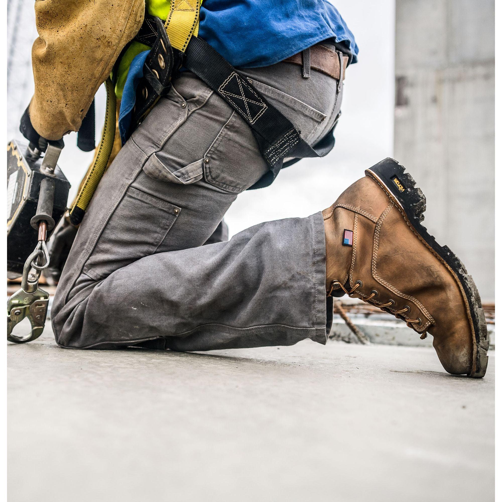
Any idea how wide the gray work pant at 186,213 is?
456 mm.
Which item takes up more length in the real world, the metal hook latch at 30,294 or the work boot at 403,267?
The work boot.
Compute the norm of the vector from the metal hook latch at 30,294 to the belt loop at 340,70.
543 mm.
